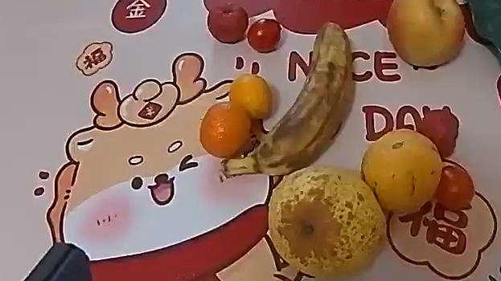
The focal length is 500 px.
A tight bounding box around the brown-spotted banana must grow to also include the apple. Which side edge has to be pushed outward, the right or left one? Right.
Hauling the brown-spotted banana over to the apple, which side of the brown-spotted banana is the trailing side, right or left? Left.
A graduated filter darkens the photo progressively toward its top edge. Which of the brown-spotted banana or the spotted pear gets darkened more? The brown-spotted banana.
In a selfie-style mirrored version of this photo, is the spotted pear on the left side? Yes.
